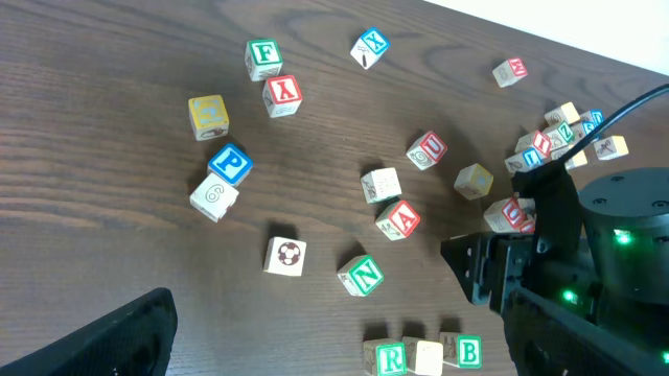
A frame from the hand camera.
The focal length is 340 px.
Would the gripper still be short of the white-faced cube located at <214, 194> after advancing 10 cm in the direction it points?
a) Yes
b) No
a) Yes
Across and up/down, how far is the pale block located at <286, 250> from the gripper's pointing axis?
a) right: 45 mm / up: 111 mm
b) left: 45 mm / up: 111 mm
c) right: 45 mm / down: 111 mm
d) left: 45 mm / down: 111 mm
d) left: 45 mm / down: 111 mm
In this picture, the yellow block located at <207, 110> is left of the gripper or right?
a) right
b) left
b) left
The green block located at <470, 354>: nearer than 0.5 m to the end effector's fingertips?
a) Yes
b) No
a) Yes
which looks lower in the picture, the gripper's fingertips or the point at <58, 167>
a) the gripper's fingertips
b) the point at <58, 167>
a) the gripper's fingertips
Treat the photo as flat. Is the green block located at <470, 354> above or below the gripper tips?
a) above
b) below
b) below
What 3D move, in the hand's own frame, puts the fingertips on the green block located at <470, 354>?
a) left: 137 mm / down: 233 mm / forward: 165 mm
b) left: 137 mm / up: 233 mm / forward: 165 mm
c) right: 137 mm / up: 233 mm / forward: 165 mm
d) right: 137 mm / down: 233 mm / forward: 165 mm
d) right: 137 mm / down: 233 mm / forward: 165 mm
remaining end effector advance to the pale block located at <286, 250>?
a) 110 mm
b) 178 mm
b) 178 mm
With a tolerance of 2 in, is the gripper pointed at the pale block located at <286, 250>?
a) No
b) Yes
a) No
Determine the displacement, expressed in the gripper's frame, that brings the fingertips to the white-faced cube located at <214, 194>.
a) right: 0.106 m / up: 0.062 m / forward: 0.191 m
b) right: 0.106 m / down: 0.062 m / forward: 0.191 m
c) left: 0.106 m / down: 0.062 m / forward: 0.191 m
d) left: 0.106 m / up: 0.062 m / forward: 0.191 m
c) left: 0.106 m / down: 0.062 m / forward: 0.191 m
